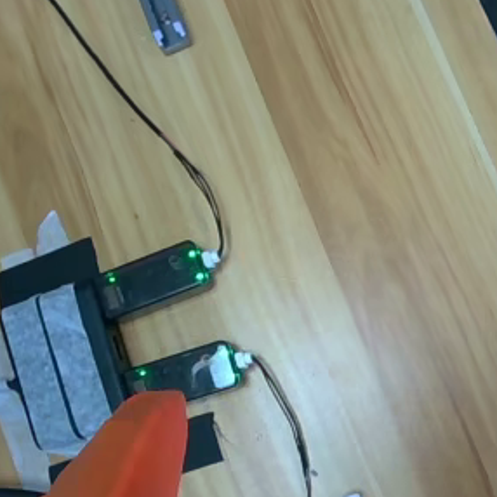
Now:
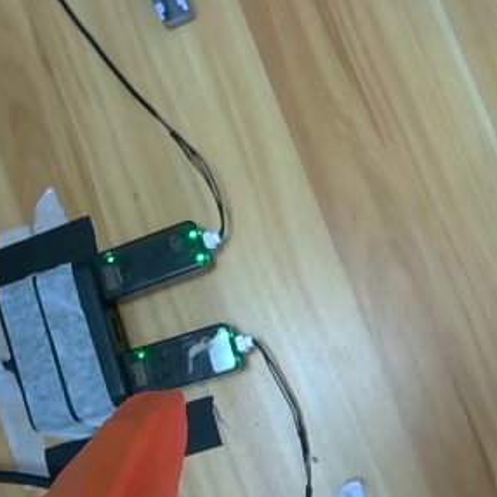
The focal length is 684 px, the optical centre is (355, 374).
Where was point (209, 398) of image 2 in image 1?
[210, 414]
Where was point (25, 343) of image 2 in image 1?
[28, 362]
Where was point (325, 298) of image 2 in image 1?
[323, 314]
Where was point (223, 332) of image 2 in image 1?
[222, 349]
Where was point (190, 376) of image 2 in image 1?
[191, 393]
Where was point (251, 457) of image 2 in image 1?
[251, 472]
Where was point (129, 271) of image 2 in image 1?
[130, 291]
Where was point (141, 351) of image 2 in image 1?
[143, 369]
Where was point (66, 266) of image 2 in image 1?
[69, 287]
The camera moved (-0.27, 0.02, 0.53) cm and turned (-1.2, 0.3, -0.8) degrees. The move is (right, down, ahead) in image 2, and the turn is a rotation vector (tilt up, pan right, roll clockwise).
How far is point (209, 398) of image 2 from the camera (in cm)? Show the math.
Match in image 1: (210, 414)
Lens distortion: small
With the camera's turn undone = (210, 414) rotated by (1.2, -0.3, 0.8) degrees = (206, 398)
Parallax in x = 206 - 209 = -3 px, too small to triangulate
Depth ≈ 33.1 cm
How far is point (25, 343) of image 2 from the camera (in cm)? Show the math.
Match in image 1: (28, 362)
Lens distortion: small
With the camera's turn undone = (28, 362) rotated by (1.2, -0.3, 0.8) degrees = (24, 343)
Parallax in x = 24 - 25 = -1 px, too small to triangulate
Depth ≈ 32.0 cm
